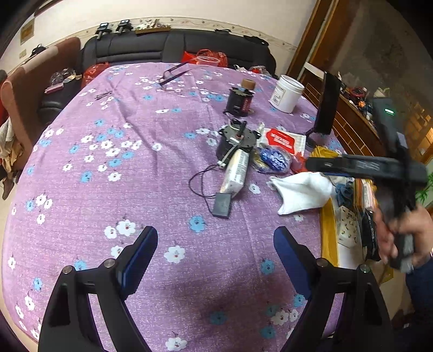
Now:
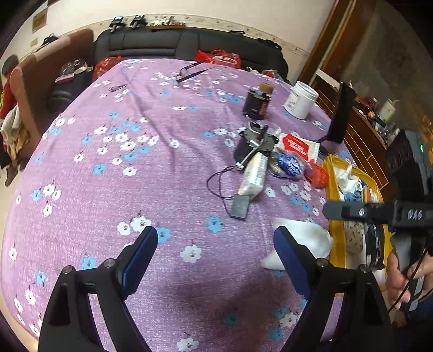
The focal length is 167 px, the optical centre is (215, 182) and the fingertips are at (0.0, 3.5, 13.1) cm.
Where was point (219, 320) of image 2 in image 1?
[206, 319]
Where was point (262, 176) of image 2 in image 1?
[242, 173]
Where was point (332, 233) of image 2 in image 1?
[323, 226]
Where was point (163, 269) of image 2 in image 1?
[149, 270]
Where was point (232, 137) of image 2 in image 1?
[215, 136]
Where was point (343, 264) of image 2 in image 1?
[336, 258]
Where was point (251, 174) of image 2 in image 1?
[231, 171]
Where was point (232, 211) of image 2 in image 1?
[214, 210]
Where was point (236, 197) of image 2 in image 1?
[218, 196]
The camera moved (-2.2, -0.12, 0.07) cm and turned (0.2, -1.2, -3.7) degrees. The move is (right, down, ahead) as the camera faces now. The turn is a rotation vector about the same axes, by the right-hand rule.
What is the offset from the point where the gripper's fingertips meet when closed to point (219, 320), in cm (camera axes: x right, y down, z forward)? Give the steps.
Same point in image 1: (206, 319)
Lens distortion: too large to triangulate
Estimated depth ≈ 14.3 cm
Right of the camera ≈ 0.5 cm
Down from the camera ≈ 15.9 cm
From the fingertips = (right, down, depth) - fingertips = (0.5, 15.9, 14.3) - (0.0, 3.5, 13.1) = (0.5, 12.4, 1.2) cm
Would closing now pinch that exact spot? no
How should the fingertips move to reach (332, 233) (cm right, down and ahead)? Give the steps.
Same point in image 1: (323, 226)
Lens distortion: too large to triangulate
Estimated depth ≈ 23.5 cm
Right of the camera ≈ 21.0 cm
Down from the camera ≈ 9.2 cm
From the fingertips = (right, down, depth) - fingertips = (21.0, 9.2, 23.5) - (0.0, 3.5, 13.1) = (21.0, 5.7, 10.4) cm
Would closing now pinch that exact spot? no
